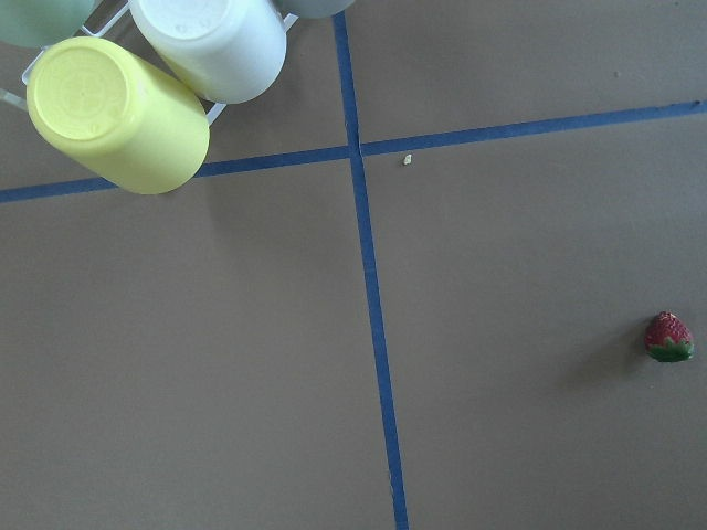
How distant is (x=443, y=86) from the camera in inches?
15.36

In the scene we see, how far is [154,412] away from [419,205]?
10.17 inches

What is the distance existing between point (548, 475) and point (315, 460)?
0.179 meters

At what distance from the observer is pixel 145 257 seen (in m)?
0.394

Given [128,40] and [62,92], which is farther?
[128,40]

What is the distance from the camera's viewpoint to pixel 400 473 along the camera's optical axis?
39.5 centimetres

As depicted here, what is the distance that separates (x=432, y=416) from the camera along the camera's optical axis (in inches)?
15.49

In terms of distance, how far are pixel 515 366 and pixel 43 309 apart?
0.365 m

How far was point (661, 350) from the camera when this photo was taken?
369 millimetres

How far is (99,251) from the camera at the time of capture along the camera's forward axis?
0.394 m

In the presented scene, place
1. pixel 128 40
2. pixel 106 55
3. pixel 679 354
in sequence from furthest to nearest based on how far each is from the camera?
pixel 128 40
pixel 679 354
pixel 106 55

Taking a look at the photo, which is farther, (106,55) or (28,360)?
(28,360)

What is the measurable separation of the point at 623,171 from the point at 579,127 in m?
0.048

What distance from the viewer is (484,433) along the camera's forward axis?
0.393m

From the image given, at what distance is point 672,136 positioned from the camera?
0.389m

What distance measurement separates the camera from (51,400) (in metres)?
0.396

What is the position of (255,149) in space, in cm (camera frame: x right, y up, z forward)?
(-7.5, 9.1, 39.2)

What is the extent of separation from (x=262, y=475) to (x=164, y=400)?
0.313 ft

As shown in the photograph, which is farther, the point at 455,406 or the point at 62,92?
the point at 455,406

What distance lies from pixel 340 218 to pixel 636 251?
22.7cm

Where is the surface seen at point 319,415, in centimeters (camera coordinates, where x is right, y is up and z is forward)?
(-2.6, -11.3, 39.5)

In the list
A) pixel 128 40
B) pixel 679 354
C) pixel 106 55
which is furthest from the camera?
pixel 128 40

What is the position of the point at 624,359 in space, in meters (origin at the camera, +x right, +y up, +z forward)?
(0.206, -0.070, 0.392)
